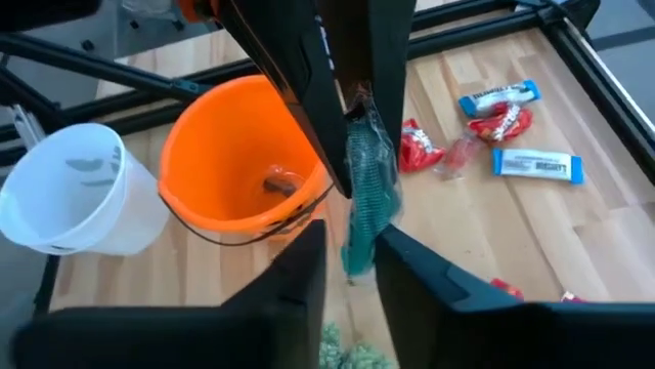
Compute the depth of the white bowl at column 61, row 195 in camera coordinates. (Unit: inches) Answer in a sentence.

The white bowl at column 61, row 195 lies at roughly 16.6 inches from the camera.

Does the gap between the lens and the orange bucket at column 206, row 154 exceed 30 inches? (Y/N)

N.

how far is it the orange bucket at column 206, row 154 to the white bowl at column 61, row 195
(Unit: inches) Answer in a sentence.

Measured in 3D, the distance from the orange bucket at column 206, row 154 to the white bowl at column 61, row 195 is 8.5 inches.

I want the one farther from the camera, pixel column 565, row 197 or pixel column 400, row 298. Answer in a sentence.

Of pixel column 565, row 197 and pixel column 400, row 298, the more remote from the camera is pixel column 565, row 197.

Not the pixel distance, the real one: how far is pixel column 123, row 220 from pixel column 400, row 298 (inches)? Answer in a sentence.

Between pixel column 123, row 220 and pixel column 400, row 298, the distance is 14.6 inches.

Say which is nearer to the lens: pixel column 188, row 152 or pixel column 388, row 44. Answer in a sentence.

Pixel column 188, row 152 and pixel column 388, row 44 differ in depth, and the closer of them is pixel column 388, row 44.

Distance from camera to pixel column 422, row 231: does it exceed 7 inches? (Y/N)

Y.

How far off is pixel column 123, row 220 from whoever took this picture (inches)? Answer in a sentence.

The camera depth at pixel column 123, row 220 is 14.3 inches.

